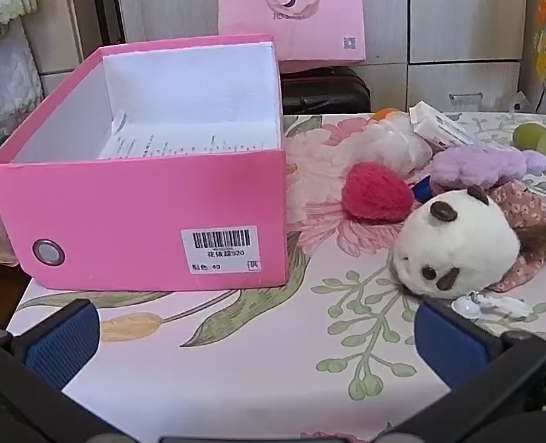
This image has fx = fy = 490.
1. The panda plush at (455, 248) — depth in cm? Just the number.
29.5
2. Kindly provide the distance between the pink box at (141, 211) and the panda plush at (455, 248). (Unit: cm) Just the number.
20.0
3. Please report the distance between the lens and the pink box at (141, 211). (Unit: cm) Just the number.
31.0
4. Is the gap between the camera and the table at (313, 350) smaller than 67 centimetres? Return a boolean.
true
5. Is pixel (201, 177) farther from the camera than pixel (477, 163), or is it the other way around?
pixel (477, 163)
